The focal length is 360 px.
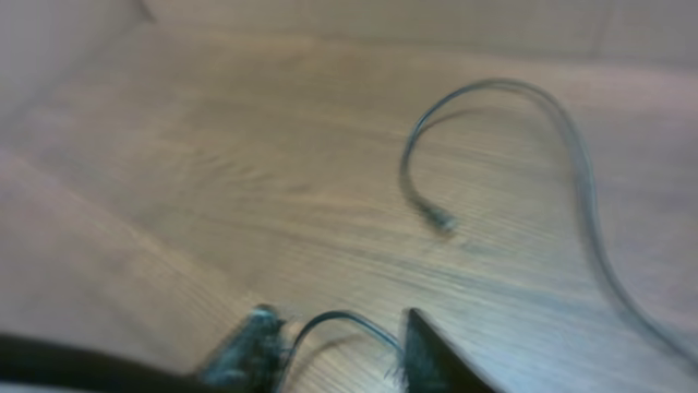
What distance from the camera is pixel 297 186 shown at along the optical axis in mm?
378

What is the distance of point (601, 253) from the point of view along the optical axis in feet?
0.852

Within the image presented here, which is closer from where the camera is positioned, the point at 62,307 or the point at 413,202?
the point at 413,202

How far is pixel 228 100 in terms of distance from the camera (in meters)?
0.509

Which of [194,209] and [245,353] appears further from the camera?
[194,209]

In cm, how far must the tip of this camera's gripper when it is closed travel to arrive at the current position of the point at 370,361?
18.7

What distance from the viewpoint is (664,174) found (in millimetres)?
282

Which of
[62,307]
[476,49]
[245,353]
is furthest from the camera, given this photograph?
[476,49]

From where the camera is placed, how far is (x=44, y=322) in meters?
0.362

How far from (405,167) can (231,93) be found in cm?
30.6

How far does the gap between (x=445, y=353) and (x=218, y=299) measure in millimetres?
296

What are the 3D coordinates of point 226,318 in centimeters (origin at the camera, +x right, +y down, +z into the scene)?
(-10.5, 10.9, 31.0)

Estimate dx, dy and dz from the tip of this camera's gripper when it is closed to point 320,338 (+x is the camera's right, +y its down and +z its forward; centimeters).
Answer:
(-2.0, 7.9, 18.3)

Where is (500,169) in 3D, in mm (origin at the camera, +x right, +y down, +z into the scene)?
(141, -23, 324)

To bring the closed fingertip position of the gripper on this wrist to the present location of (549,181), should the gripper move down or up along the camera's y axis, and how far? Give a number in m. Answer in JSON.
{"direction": "up", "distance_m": 0.046}

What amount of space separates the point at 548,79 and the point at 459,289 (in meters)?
0.254

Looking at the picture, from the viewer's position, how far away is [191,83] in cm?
56.9

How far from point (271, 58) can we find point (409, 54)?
218mm

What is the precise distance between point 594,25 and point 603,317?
11.36 inches

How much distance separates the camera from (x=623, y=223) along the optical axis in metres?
0.268

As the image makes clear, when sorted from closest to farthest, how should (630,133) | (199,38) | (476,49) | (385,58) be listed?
1. (630,133)
2. (476,49)
3. (385,58)
4. (199,38)

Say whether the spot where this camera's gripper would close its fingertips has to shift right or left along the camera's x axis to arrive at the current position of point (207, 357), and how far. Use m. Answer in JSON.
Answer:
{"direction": "left", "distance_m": 0.115}

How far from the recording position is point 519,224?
0.290 m

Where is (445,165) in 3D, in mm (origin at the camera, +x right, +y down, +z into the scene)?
(97, -28, 344)

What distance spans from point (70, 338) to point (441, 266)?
14.11 inches

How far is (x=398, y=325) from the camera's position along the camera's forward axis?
26.9 centimetres
